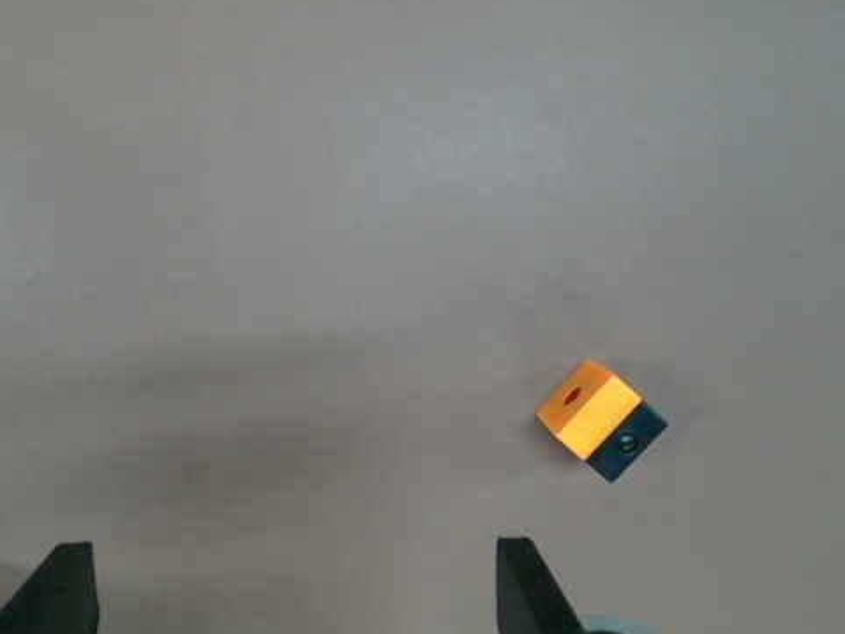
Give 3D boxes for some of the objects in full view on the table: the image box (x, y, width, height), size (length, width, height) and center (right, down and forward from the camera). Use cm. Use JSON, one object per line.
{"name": "orange and black block", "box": [536, 360, 131, 122], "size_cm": [7.3, 7.2, 7.4], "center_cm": [15.2, 8.6, 63.4]}

